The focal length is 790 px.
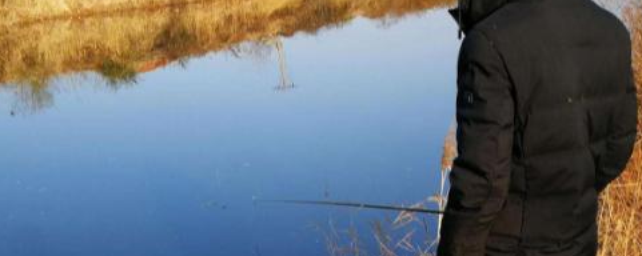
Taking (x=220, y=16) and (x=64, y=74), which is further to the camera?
(x=220, y=16)

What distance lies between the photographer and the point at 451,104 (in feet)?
23.7

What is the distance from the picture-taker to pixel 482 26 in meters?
1.54

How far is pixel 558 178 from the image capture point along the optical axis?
1.66 metres

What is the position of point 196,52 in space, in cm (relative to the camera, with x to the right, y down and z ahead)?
(-177, -107, 1115)

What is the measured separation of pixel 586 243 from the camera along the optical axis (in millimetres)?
1784

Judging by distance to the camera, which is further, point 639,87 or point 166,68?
point 166,68

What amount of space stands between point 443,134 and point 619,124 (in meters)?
4.35

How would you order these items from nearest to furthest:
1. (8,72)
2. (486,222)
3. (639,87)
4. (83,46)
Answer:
(486,222) → (639,87) → (8,72) → (83,46)

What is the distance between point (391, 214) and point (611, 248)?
1637mm

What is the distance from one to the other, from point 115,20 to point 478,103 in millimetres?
13569

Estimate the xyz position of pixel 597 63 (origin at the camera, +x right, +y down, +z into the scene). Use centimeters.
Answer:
(57, -13, 166)

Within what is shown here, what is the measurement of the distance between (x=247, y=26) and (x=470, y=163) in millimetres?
12479

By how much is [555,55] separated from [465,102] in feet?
0.65

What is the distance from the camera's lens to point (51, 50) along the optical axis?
1110 cm

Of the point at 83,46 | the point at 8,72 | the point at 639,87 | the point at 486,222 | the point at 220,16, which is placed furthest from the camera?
the point at 220,16

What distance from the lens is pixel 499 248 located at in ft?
5.52

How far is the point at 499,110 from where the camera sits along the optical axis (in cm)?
154

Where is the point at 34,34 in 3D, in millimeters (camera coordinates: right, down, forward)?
(-4671, -1528, 12594)

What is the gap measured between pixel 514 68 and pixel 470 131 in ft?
0.48

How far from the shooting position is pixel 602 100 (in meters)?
1.71

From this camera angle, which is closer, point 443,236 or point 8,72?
point 443,236

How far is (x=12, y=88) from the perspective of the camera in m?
8.67
